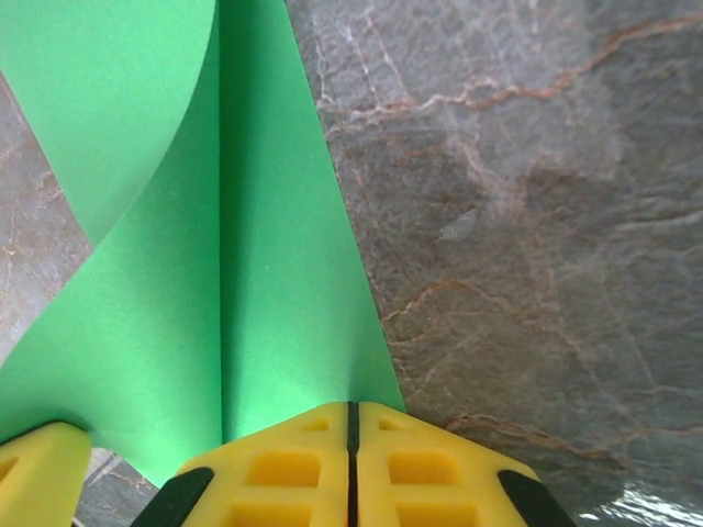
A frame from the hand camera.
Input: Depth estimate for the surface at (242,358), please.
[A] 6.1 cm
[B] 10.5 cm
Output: B
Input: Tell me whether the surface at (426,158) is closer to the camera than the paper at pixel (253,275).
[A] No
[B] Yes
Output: B
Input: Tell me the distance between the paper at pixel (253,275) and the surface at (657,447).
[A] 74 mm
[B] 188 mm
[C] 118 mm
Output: A
